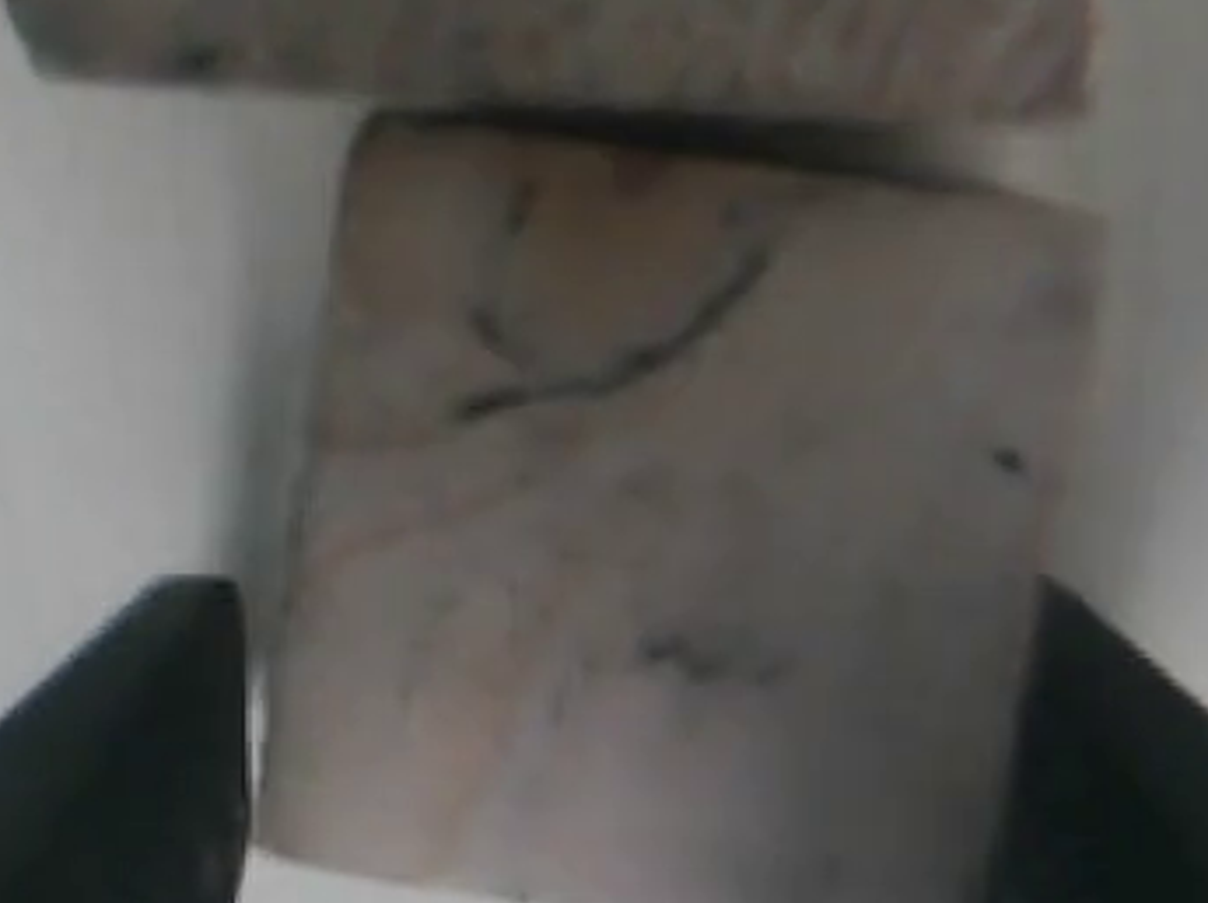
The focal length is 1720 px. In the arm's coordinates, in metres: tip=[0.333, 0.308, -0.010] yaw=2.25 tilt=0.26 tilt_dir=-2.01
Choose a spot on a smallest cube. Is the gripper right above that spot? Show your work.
Smallest cube: pixel (677, 502)
Spot straight below the gripper: (592, 683)
Offset right in the picture ≈ 0.007 m
Offset up in the picture ≈ 0.023 m
Picture right, in the arm's axes = (cos(yaw), sin(yaw)) = (cos(2.25), sin(2.25)) = (-0.628, 0.778)
Picture up, in the arm's axes = (-sin(yaw), cos(yaw)) = (-0.778, -0.628)
Move = offset right × picture right + offset up × picture up = 0.007 × (-0.628, 0.778) + 0.023 × (-0.778, -0.628) = (-0.022, -0.009) m
Goal = tip + move = (0.333, 0.308) + (-0.022, -0.009) = (0.311, 0.299) m
Length of the move = √((-0.022)² + (-0.009)²) = 0.024 m
Lined up (within 0.02 m)? 0.024 ≥ 0.02, so no
